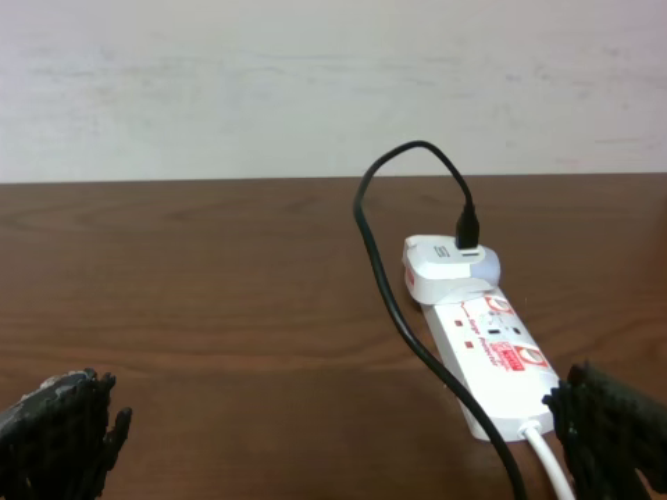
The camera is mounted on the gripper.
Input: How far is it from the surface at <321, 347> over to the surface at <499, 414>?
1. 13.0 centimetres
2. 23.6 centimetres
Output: 1.
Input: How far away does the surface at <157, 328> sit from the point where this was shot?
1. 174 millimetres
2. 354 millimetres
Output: 2.
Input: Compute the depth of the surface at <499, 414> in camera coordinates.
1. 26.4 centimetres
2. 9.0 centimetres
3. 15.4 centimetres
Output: 1.
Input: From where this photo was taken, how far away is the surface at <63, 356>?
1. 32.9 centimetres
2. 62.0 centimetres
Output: 1.
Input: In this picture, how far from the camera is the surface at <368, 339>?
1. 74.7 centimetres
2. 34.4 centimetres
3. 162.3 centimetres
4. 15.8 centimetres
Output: 2.
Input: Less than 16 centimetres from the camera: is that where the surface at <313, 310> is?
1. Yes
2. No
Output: 2.
